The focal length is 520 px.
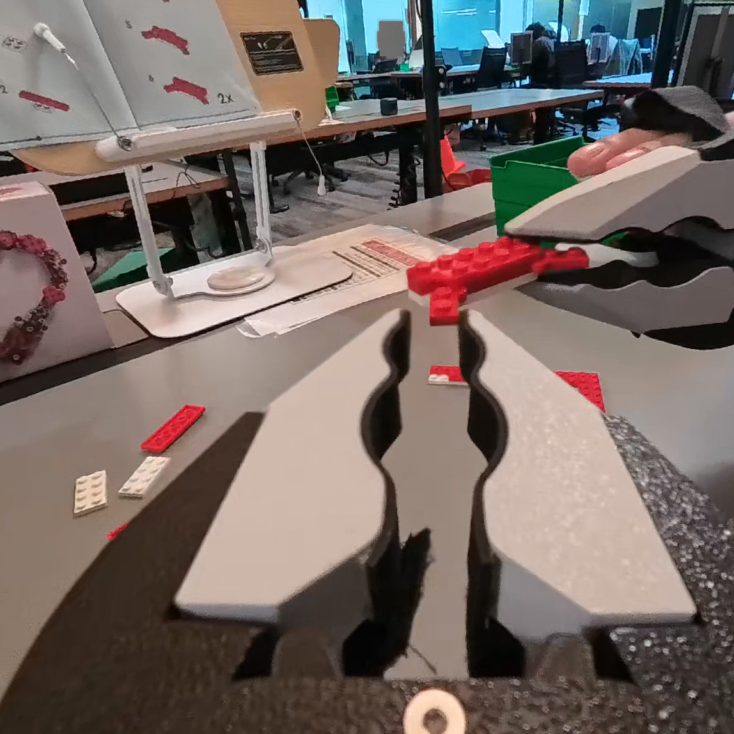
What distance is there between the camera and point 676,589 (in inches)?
2.42

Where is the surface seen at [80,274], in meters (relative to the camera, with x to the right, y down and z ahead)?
(-0.235, -0.077, 0.471)

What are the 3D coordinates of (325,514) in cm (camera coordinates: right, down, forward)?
(-0.5, 2.2, 7.7)

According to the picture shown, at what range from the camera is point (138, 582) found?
70 millimetres

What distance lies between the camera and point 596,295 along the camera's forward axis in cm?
17.0

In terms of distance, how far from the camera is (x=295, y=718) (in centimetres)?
5.1

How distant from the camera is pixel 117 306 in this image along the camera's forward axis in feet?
1.95

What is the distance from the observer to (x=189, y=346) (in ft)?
1.63

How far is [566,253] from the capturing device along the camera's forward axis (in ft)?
0.54

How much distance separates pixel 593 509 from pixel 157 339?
498 millimetres

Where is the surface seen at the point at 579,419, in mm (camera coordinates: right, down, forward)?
(40, 10, 90)

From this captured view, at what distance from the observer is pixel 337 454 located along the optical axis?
0.09 m

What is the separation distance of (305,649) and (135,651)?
0.064 ft

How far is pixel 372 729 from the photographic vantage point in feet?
0.16
